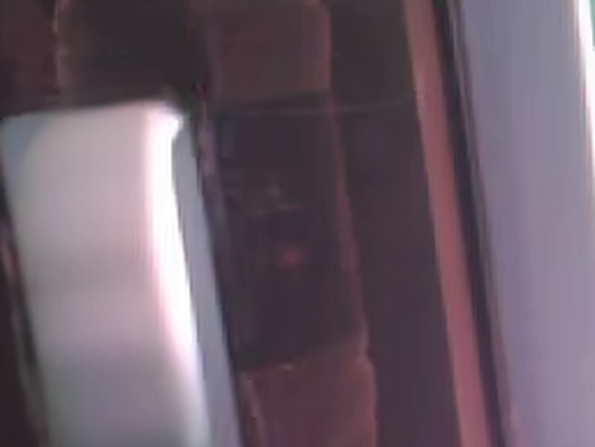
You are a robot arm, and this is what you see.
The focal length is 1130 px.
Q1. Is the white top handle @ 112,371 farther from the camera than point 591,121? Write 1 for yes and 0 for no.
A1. 0

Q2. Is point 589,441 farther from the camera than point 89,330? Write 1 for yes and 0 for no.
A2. 1

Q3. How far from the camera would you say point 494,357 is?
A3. ~5.1 inches

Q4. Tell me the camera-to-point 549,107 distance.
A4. ~4.8 inches

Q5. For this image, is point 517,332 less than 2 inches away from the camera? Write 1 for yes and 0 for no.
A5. 0

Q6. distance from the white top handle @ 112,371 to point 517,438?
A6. ~2.1 inches

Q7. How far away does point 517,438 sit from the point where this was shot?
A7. ~5.1 inches

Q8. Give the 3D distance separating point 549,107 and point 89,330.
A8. ~2.2 inches

